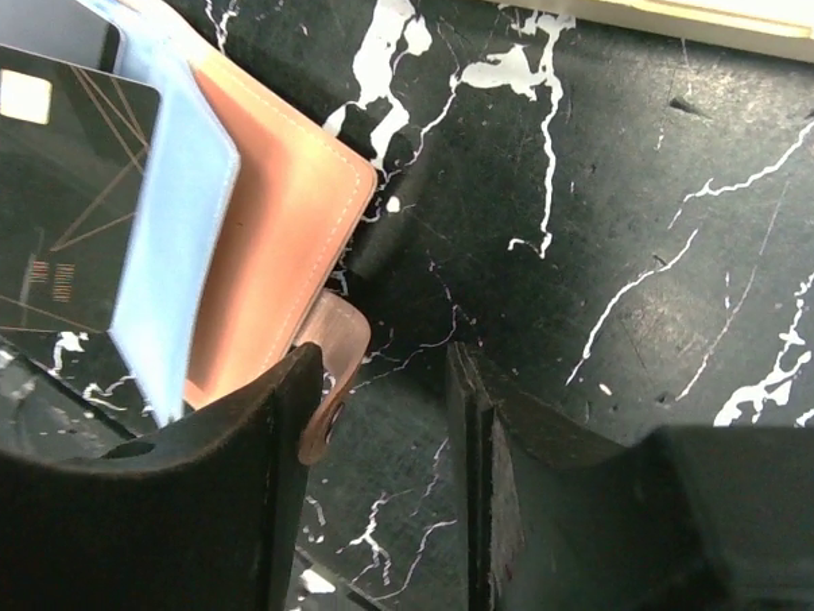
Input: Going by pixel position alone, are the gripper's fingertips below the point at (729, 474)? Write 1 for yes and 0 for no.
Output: 0
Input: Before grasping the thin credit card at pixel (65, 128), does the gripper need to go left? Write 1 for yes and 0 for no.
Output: 1
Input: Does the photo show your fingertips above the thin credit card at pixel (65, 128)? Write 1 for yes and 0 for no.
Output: 0
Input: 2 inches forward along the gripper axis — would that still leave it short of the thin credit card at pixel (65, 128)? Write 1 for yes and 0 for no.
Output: 0
